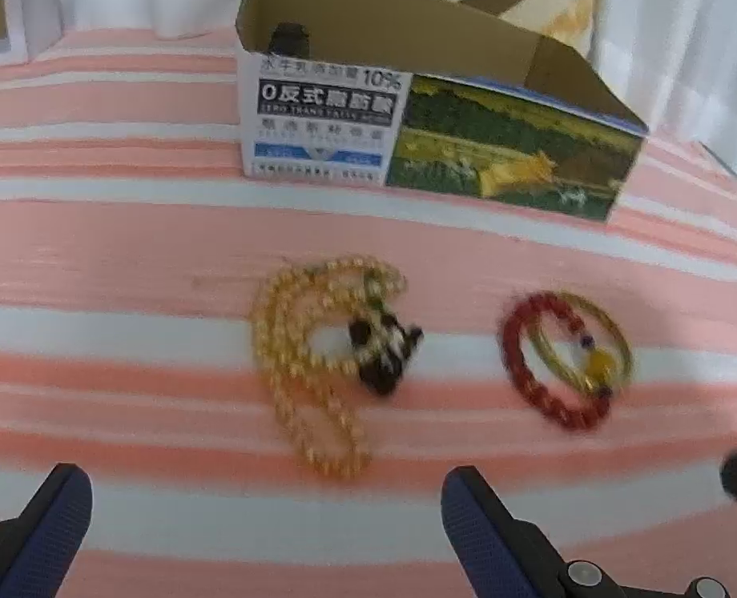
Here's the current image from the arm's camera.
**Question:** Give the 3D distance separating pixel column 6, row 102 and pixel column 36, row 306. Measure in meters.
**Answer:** 0.269m

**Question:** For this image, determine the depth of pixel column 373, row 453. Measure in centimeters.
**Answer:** 17.6cm

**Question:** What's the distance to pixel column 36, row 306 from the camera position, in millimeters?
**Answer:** 183mm

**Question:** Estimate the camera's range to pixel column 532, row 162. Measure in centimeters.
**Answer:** 30.5cm

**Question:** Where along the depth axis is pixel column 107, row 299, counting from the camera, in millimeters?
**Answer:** 196mm

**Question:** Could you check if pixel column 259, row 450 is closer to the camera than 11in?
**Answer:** Yes

